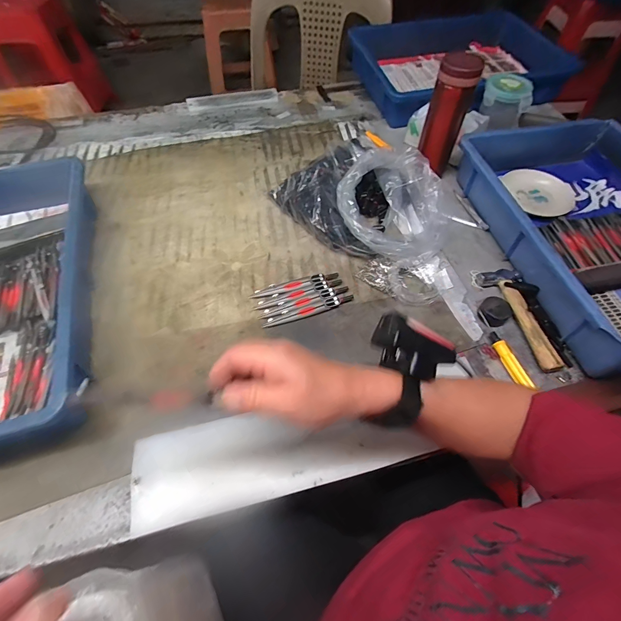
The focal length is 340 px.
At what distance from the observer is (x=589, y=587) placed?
6.89 inches

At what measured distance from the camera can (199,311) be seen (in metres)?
0.479

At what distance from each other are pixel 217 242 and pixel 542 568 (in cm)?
52.3

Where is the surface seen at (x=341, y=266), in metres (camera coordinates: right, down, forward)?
(0.048, -0.067, 0.525)

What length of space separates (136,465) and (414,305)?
39.1 cm

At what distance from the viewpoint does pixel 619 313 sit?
474mm

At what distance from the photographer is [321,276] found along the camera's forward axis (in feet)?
1.636

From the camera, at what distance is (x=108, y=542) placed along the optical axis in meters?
0.335

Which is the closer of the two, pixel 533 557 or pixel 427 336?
pixel 533 557

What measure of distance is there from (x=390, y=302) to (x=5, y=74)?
81.05 inches

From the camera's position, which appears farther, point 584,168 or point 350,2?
point 350,2

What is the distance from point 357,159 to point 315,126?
259 millimetres

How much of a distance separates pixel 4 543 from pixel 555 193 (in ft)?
2.962

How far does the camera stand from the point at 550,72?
0.813m

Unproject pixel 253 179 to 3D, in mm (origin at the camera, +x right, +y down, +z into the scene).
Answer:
(-106, -242, 633)

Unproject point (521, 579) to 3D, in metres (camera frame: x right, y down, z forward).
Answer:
(0.123, 0.156, 0.198)

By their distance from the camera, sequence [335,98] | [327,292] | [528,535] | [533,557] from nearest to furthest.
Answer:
1. [533,557]
2. [528,535]
3. [327,292]
4. [335,98]

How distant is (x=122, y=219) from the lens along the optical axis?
552 mm

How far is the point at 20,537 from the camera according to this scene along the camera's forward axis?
1.106ft

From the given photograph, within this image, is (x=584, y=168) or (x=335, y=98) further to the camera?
(x=335, y=98)

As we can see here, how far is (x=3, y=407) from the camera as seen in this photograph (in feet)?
1.313

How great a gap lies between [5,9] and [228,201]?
1.809 metres

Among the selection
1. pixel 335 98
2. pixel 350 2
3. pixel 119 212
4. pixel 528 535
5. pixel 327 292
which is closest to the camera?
pixel 528 535
